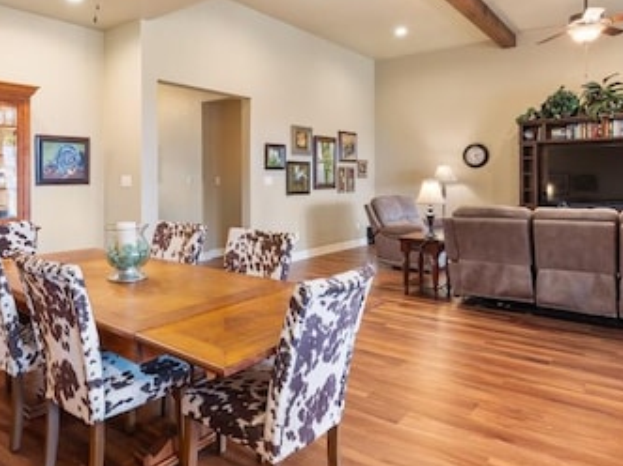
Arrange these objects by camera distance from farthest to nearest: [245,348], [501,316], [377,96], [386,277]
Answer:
1. [377,96]
2. [386,277]
3. [501,316]
4. [245,348]

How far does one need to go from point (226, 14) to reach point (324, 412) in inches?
206

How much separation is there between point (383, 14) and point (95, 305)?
582cm

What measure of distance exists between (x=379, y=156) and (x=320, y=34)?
2664 mm

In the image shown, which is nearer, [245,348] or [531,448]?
[245,348]

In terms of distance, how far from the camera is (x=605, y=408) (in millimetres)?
2981

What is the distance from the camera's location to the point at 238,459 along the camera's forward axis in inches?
89.5

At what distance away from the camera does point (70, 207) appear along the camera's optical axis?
4.89 meters

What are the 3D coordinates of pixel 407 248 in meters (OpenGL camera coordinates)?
(0.97, -0.15, -5.60)

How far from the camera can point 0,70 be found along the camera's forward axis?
166 inches

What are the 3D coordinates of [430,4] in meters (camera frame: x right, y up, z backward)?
(1.43, 2.87, -6.36)

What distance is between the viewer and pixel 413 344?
3874 mm

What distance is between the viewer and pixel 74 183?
4.89m

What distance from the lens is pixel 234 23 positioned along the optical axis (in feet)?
19.4

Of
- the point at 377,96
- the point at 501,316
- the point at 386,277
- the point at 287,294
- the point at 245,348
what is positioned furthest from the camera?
the point at 377,96

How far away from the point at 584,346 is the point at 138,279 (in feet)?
10.5

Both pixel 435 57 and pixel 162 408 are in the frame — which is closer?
pixel 162 408

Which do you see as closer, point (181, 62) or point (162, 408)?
point (162, 408)

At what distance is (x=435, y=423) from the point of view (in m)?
2.72

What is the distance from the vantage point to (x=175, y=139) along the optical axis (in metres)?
7.19

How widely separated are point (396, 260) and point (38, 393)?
193 inches

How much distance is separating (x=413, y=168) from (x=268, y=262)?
6.57 metres

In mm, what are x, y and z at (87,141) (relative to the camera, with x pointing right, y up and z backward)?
(-2382, 970, -4965)
